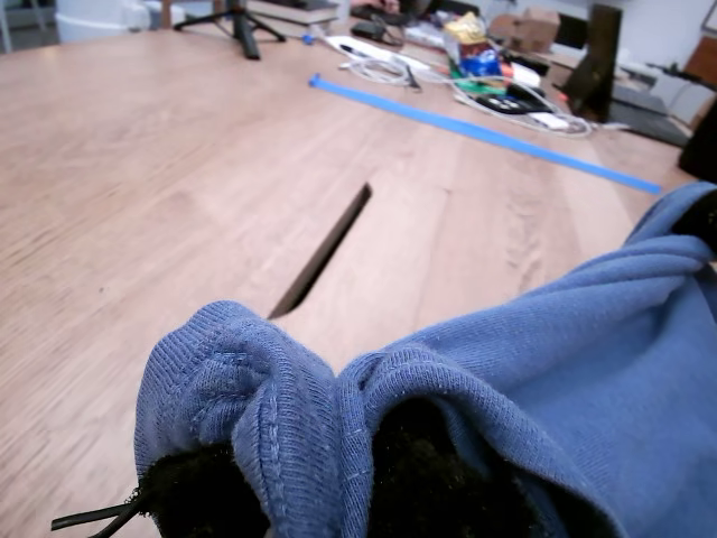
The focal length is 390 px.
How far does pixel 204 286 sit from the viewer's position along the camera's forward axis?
0.237 m

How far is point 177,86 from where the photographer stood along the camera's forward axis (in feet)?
1.614

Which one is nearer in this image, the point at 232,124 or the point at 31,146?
the point at 31,146

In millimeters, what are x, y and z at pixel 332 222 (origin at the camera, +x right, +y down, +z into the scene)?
(-21, -37, 323)

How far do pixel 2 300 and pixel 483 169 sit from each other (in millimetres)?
460

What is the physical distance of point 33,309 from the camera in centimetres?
19.9

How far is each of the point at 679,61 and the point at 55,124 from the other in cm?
368.2

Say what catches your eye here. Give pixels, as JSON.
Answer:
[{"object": "hem", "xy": [270, 392]}]

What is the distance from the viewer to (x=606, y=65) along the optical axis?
2.438ft

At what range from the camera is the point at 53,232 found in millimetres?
246

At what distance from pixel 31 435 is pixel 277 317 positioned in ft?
0.389

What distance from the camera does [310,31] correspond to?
867mm

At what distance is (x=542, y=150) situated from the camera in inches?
22.82

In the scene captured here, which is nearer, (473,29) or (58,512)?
(58,512)

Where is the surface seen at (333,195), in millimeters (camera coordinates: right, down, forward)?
(-22, -65, 357)

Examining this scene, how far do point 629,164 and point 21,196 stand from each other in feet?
2.487

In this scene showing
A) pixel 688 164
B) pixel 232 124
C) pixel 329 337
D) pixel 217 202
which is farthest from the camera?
pixel 688 164

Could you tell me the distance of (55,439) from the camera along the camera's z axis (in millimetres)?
154
